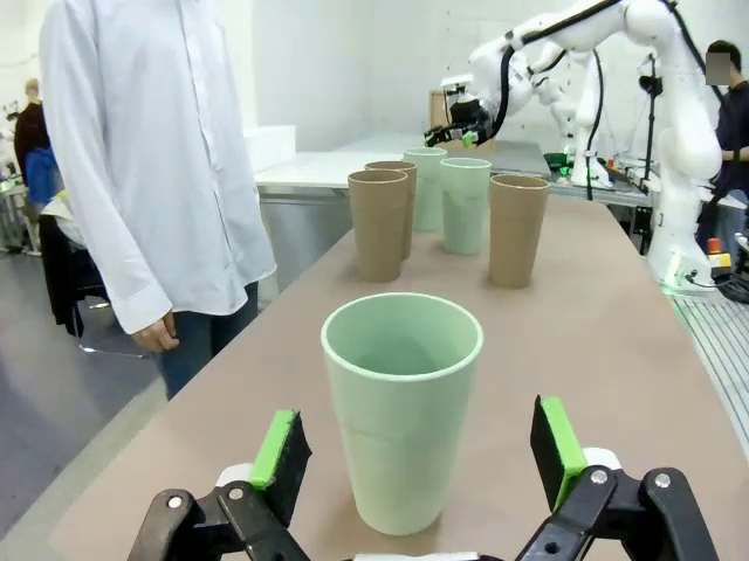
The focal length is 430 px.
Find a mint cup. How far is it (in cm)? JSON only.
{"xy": [402, 350], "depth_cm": 27.6}
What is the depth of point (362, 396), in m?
0.202
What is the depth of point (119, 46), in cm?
52.0
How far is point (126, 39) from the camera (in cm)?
52.3
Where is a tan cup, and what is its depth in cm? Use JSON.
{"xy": [519, 198], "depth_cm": 54.4}
